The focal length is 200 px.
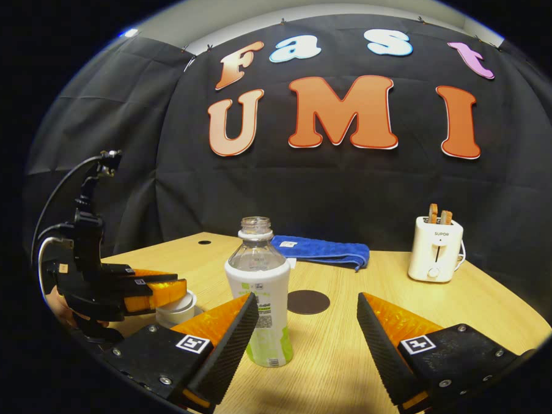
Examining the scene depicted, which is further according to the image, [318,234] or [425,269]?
[318,234]

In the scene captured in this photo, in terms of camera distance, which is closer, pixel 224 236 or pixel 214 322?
pixel 214 322

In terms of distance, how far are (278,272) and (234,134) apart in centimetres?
65.9

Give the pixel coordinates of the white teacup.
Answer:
[178, 309]

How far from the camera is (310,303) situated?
32.2 cm

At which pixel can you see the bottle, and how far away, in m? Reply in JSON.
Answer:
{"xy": [260, 287], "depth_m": 0.144}

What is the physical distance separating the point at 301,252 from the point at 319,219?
5.30 inches

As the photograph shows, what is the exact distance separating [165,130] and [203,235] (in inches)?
25.49

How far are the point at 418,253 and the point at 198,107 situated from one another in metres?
1.004

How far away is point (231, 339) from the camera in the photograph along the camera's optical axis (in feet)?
0.277

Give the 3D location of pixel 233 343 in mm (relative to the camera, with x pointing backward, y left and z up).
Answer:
(-85, 29, -88)

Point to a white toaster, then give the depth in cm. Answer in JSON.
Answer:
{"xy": [435, 249], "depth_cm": 29.2}

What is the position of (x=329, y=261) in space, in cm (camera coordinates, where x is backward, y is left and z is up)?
(-49.1, -14.0, -16.6)

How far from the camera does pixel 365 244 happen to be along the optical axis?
544 millimetres

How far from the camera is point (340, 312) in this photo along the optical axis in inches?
11.17

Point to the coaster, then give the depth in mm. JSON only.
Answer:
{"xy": [309, 301], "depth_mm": 328}

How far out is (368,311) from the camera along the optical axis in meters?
0.101

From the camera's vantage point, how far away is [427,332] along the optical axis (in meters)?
0.059

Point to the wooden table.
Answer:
[336, 360]

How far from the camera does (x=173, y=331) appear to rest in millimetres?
76

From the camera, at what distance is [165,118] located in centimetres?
83.3

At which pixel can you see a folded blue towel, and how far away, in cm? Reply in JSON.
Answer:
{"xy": [321, 251], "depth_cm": 52.1}

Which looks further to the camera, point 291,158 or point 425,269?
point 291,158
